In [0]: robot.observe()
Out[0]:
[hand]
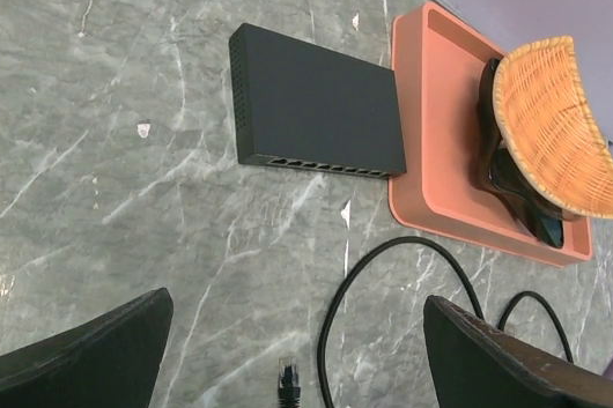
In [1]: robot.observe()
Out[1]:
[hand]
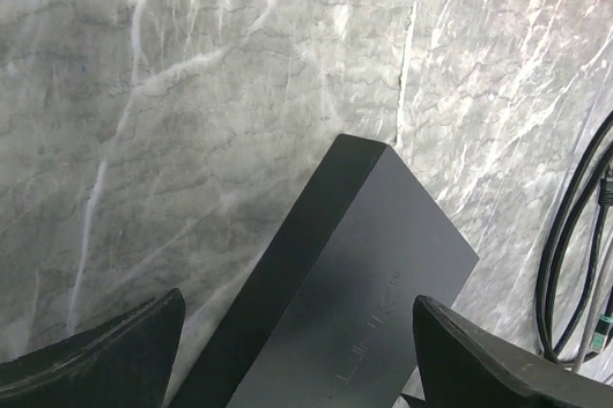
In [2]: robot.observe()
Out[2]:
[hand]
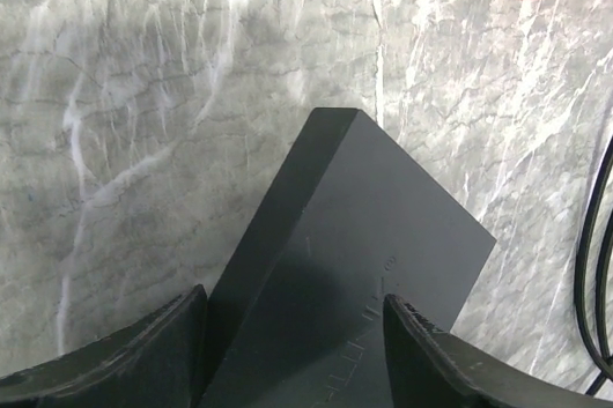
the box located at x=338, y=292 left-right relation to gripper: right
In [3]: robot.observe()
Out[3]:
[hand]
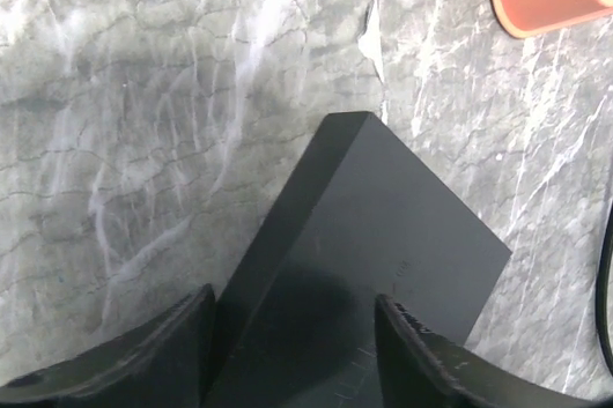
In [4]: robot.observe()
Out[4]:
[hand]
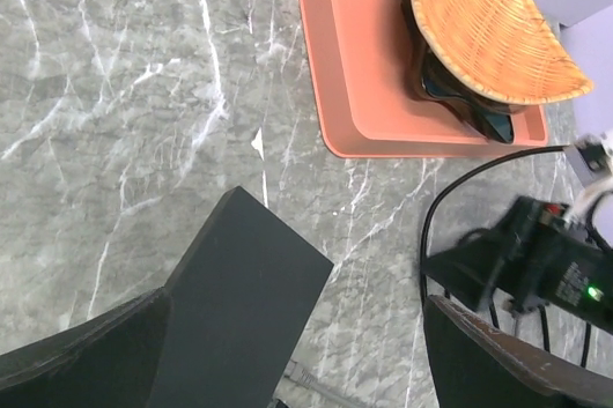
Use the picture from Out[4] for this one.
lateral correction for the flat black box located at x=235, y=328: left 0.047 m
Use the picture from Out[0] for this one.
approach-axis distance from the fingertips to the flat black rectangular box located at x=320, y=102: 0.239 m
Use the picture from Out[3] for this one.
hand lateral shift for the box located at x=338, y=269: right 0.014 m
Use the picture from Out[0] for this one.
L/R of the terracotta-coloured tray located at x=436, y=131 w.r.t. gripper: right
